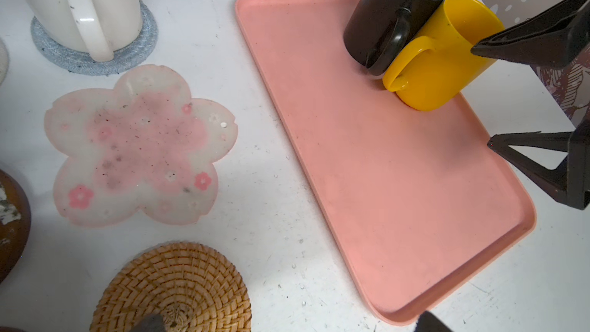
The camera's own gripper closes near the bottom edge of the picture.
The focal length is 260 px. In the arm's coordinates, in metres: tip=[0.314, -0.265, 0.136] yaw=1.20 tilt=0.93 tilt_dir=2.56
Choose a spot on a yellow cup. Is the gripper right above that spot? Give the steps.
Yellow cup: pixel (443, 54)
Where the gripper would land: (242, 315)
Gap right in the picture: about 0.181 m
Gap up in the picture: about 0.223 m
Picture right, in the arm's axes = (cos(yaw), sin(yaw)) = (cos(1.20), sin(1.20)) = (0.362, 0.932)
Picture up, in the arm's axes = (-sin(yaw), cos(yaw)) = (-0.932, 0.362)
Move = gap right * picture right + gap up * picture up = 0.181 * (0.362, 0.932) + 0.223 * (-0.932, 0.362) = (-0.142, 0.249) m
Target = tip + move = (0.314, -0.265) + (-0.142, 0.249) = (0.172, -0.016) m
Distance to move = sqrt((-0.142)^2 + 0.249^2) = 0.287 m
Lined up (within 0.02 m)? 0.287 >= 0.02, so no
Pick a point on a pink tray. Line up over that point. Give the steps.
Pink tray: pixel (399, 190)
Where the gripper would land: (242, 315)
Gap right in the picture: about 0.165 m
Gap up in the picture: about 0.112 m
Picture right, in the arm's axes = (cos(yaw), sin(yaw)) = (cos(1.20), sin(1.20)) = (0.362, 0.932)
Picture up, in the arm's axes = (-sin(yaw), cos(yaw)) = (-0.932, 0.362)
Move = gap right * picture right + gap up * picture up = 0.165 * (0.362, 0.932) + 0.112 * (-0.932, 0.362) = (-0.045, 0.194) m
Target = tip + move = (0.314, -0.265) + (-0.045, 0.194) = (0.269, -0.071) m
Distance to move = sqrt((-0.045)^2 + 0.194^2) = 0.199 m
Lined up before moving (within 0.02 m)? 0.199 >= 0.02, so no
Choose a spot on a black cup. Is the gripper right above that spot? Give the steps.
Black cup: pixel (395, 2)
Where the gripper would land: (242, 315)
Gap right in the picture: about 0.132 m
Gap up in the picture: about 0.274 m
Picture right, in the arm's axes = (cos(yaw), sin(yaw)) = (cos(1.20), sin(1.20)) = (0.362, 0.932)
Picture up, in the arm's axes = (-sin(yaw), cos(yaw)) = (-0.932, 0.362)
Move = gap right * picture right + gap up * picture up = 0.132 * (0.362, 0.932) + 0.274 * (-0.932, 0.362) = (-0.208, 0.222) m
Target = tip + move = (0.314, -0.265) + (-0.208, 0.222) = (0.106, -0.043) m
Distance to move = sqrt((-0.208)^2 + 0.222^2) = 0.304 m
Lined up (within 0.02 m)? 0.304 >= 0.02, so no
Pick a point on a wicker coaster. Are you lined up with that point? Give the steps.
Wicker coaster: pixel (176, 301)
Where the gripper would land: (242, 315)
Gap right in the picture: about -0.050 m
Gap up in the picture: about 0.010 m
Picture right, in the arm's axes = (cos(yaw), sin(yaw)) = (cos(1.20), sin(1.20)) = (0.362, 0.932)
Picture up, in the arm's axes = (-sin(yaw), cos(yaw)) = (-0.932, 0.362)
Move = gap right * picture right + gap up * picture up = -0.050 * (0.362, 0.932) + 0.010 * (-0.932, 0.362) = (-0.027, -0.043) m
Target = tip + move = (0.314, -0.265) + (-0.027, -0.043) = (0.287, -0.308) m
Distance to move = sqrt((-0.027)^2 + (-0.043)^2) = 0.051 m
Lined up (within 0.02 m)? 0.051 >= 0.02, so no
